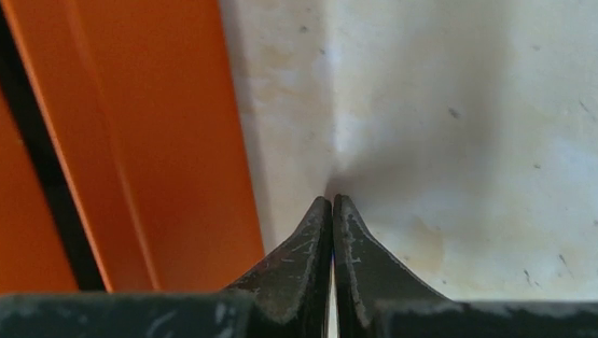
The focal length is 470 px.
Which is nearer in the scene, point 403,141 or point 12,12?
point 12,12

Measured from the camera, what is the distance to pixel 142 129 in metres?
0.117

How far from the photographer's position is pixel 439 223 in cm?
13.9

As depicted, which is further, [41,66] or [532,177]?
[532,177]

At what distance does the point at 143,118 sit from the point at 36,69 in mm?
28

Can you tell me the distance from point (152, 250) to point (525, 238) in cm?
10.2

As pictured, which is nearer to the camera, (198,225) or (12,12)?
(12,12)

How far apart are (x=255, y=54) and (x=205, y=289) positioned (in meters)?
0.073

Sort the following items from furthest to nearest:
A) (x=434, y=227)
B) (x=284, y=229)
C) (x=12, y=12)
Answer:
1. (x=284, y=229)
2. (x=434, y=227)
3. (x=12, y=12)

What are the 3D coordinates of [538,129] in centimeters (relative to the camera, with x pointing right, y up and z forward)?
(6.2, 1.0, 11.4)

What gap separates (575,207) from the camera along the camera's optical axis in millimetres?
118

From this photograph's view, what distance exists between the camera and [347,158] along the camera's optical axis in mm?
143

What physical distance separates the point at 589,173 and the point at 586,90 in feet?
0.074

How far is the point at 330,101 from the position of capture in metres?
0.137

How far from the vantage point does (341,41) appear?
0.127 metres

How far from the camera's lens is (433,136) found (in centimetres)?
12.8

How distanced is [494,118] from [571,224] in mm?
37

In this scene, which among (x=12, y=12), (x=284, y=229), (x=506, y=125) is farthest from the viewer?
(x=284, y=229)

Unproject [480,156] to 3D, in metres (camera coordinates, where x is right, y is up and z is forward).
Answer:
(0.050, 0.003, 0.124)

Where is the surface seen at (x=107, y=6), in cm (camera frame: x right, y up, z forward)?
(-4.2, 3.6, 10.5)

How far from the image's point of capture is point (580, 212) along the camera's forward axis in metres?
0.118

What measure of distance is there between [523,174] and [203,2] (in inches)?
3.96

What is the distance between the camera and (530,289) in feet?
0.443
